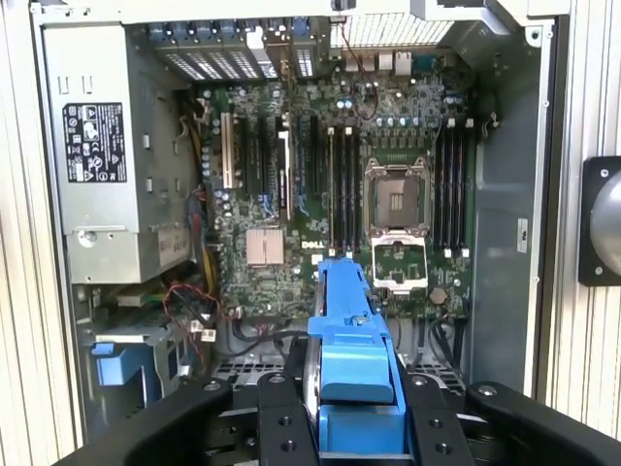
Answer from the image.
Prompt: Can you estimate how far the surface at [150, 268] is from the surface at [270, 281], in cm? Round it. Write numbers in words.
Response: Sixteen centimetres

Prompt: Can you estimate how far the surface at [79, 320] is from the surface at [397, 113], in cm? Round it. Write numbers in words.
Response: Thirty-nine centimetres

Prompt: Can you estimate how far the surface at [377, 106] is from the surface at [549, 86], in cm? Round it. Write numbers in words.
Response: Eighteen centimetres

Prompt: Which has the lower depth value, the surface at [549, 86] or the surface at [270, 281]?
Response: The surface at [549, 86]

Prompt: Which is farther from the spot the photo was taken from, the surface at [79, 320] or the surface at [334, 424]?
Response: The surface at [79, 320]

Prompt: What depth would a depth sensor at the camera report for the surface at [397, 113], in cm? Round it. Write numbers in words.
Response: Forty-four centimetres

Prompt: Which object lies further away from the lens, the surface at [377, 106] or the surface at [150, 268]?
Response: The surface at [377, 106]

